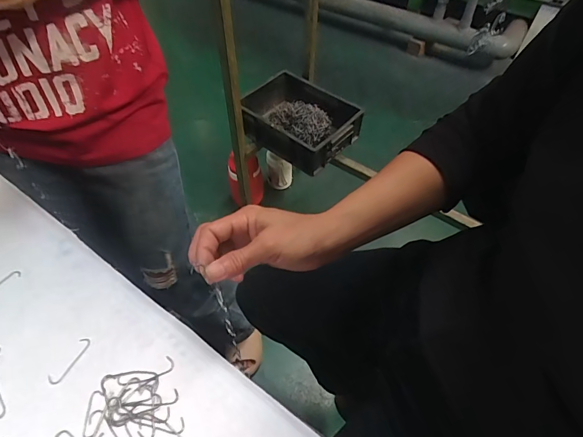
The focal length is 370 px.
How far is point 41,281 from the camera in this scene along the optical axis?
0.405 meters

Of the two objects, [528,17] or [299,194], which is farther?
[528,17]

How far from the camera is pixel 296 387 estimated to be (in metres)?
1.079

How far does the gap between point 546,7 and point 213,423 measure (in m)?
2.572

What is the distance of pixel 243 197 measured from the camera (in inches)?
54.86

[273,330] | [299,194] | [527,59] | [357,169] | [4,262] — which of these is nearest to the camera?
[527,59]

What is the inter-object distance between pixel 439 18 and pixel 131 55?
80.73 inches

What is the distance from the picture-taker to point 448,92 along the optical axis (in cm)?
194.4

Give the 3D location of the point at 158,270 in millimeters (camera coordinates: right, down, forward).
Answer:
(-260, 101, 730)

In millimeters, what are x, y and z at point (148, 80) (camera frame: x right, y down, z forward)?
(-221, -214, 580)

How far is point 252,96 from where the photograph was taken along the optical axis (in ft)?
3.890

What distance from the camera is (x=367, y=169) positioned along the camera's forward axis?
112.8 cm

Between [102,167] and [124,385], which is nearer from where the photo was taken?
[124,385]

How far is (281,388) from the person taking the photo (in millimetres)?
1076

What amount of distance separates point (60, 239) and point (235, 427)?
0.293m

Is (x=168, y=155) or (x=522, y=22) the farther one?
(x=522, y=22)

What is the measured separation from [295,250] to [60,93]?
16.88 inches

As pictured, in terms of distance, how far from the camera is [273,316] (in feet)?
2.208

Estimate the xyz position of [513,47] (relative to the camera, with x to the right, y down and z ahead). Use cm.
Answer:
(121.4, -93.4, 204.6)

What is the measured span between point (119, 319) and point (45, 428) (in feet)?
0.340

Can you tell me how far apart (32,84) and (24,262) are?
23.6cm

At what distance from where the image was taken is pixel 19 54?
17.81 inches

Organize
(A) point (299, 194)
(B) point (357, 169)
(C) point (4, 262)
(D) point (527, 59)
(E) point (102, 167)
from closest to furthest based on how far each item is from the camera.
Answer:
(D) point (527, 59) < (C) point (4, 262) < (E) point (102, 167) < (B) point (357, 169) < (A) point (299, 194)
